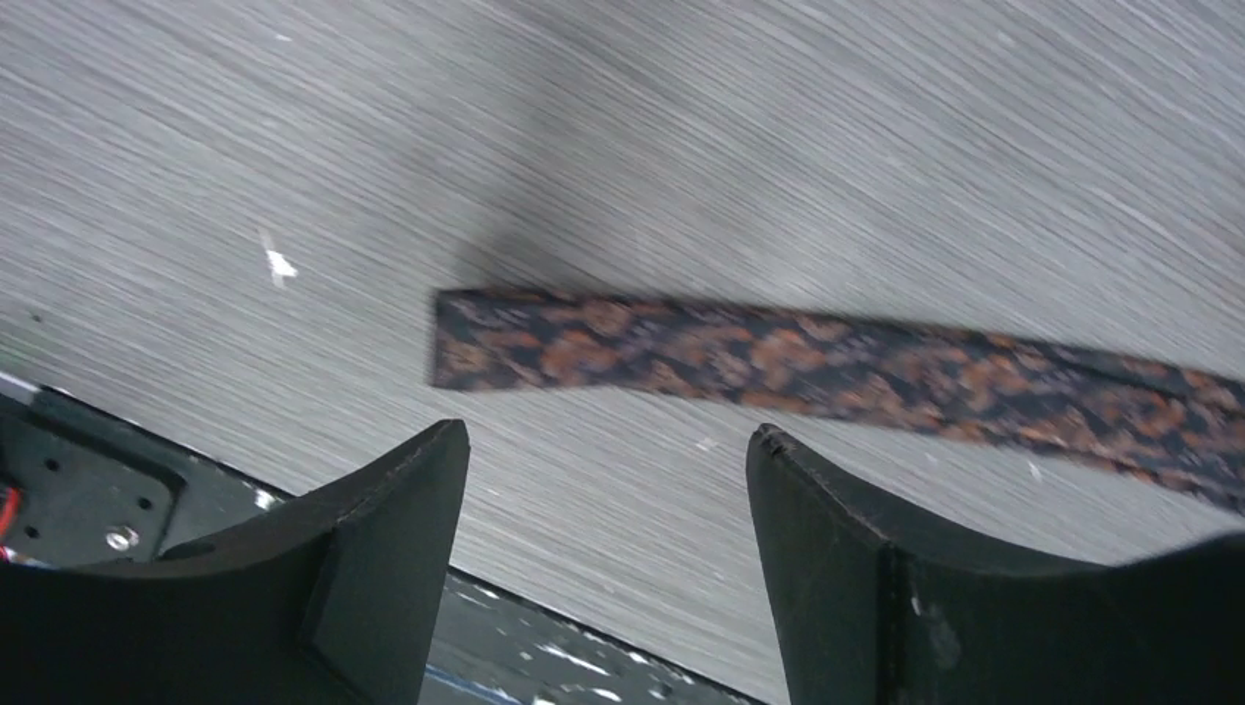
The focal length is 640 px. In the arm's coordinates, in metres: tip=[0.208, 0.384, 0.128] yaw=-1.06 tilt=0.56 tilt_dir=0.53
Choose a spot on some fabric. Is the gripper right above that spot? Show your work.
Fabric: at (1138, 417)
Going straight down, the gripper lands at: (608, 330)
Offset right in the picture ≈ 0.226 m
Offset up in the picture ≈ -0.043 m
Picture right, in the arm's axes = (cos(yaw), sin(yaw)) = (cos(-1.06), sin(-1.06)) = (0.489, -0.872)
Picture up, in the arm's axes = (-sin(yaw), cos(yaw)) = (0.872, 0.489)
Move = offset right * picture right + offset up * picture up = 0.226 * (0.489, -0.872) + (-0.043) * (0.872, 0.489) = (0.073, -0.218) m
Target = tip + move = (0.208, 0.384) + (0.073, -0.218) = (0.281, 0.166) m
Distance to move = sqrt(0.073^2 + (-0.218)^2) = 0.230 m
Lined up (within 0.02 m)? 0.230 >= 0.02, so no
